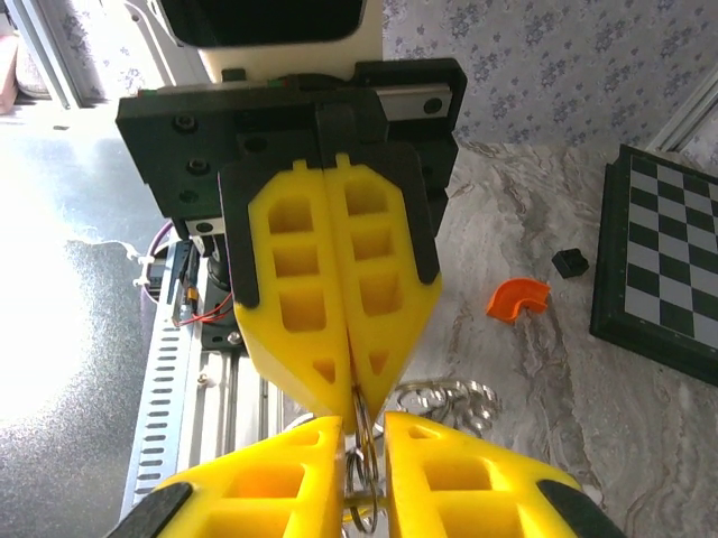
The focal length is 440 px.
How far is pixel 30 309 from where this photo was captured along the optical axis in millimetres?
445

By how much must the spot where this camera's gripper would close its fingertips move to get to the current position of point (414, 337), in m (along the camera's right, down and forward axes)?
(0.012, -0.019, 0.011)

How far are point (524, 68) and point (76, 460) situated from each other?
75.8cm

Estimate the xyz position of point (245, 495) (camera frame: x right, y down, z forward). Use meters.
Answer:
(-0.019, 0.038, 0.072)

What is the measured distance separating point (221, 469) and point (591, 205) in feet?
2.335

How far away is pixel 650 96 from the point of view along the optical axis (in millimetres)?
750

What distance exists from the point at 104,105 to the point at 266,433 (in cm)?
54.1

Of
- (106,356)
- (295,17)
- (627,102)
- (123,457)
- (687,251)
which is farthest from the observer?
(627,102)

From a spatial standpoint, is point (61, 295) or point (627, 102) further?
point (627, 102)

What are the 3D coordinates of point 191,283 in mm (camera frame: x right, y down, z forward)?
(-189, 15, 487)

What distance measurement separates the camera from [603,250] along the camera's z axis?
591mm

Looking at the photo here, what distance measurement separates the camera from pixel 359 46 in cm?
12.9

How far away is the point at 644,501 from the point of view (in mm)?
417

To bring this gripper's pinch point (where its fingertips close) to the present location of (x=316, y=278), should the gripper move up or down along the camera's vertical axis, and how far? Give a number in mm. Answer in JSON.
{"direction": "up", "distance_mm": 33}

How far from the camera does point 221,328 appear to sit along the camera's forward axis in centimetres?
45.4

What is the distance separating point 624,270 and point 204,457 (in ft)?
1.689

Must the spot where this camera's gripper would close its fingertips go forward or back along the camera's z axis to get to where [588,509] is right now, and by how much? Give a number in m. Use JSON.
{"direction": "back", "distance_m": 0.036}

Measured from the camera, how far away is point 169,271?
19.53 inches

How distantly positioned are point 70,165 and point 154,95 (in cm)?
56.2

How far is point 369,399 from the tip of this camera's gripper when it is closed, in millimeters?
9

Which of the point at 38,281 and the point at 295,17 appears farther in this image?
the point at 38,281

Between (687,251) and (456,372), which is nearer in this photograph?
(456,372)

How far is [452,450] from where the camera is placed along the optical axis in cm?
7.4

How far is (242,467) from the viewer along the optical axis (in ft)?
0.232

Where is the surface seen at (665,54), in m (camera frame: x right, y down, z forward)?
(0.483, -0.341, 0.686)

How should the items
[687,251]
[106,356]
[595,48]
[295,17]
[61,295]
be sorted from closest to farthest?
[295,17] → [106,356] → [61,295] → [687,251] → [595,48]

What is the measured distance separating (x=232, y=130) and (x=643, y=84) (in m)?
0.837
